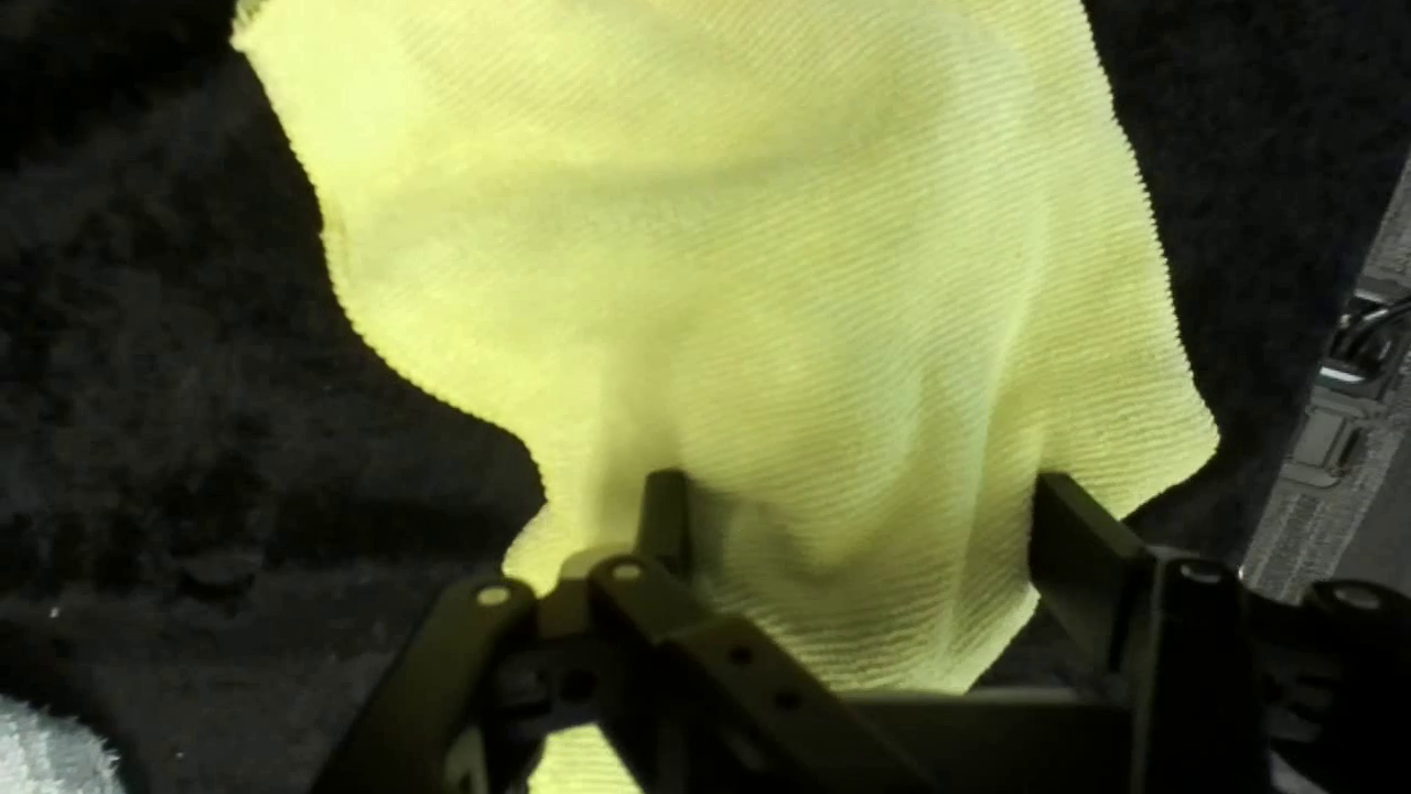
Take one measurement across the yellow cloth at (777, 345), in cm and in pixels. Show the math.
True size ≈ 16.1 cm
Edges: (368, 345), (1180, 345)
Apparent size = 1180 - 368 = 812 px
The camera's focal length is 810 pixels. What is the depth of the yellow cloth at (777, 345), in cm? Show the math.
Distance from the camera = focal length · true size / apparent size = 810 · 16.1 / 812 = 16.1 cm
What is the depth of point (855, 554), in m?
0.149
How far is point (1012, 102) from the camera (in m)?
0.150
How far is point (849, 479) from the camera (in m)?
0.147
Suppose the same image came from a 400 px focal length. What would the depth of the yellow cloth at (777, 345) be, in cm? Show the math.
Distance from the camera = focal length · true size / apparent size = 400 · 16.1 / 812 = 7.9 cm
